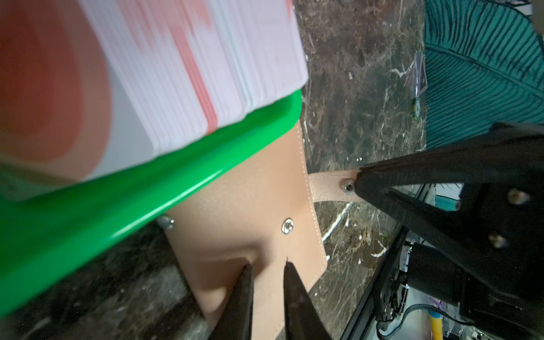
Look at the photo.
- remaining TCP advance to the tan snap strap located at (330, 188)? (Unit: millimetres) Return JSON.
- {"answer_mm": 35}
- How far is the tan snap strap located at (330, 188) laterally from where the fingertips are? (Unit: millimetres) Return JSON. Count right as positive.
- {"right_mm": 38}
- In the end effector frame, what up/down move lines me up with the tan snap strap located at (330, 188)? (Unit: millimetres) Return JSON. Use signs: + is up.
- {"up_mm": 24}
